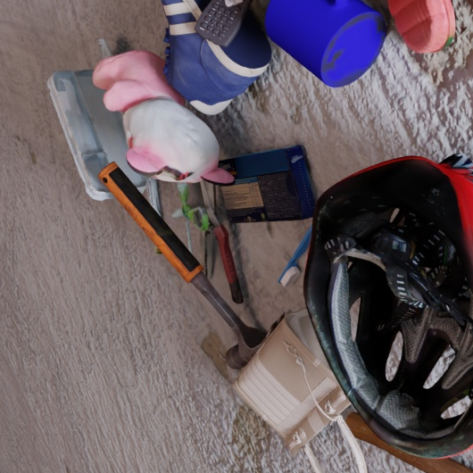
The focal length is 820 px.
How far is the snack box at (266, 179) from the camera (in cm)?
95.3
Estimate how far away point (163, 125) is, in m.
0.935
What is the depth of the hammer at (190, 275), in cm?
104.1
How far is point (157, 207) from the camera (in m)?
1.173
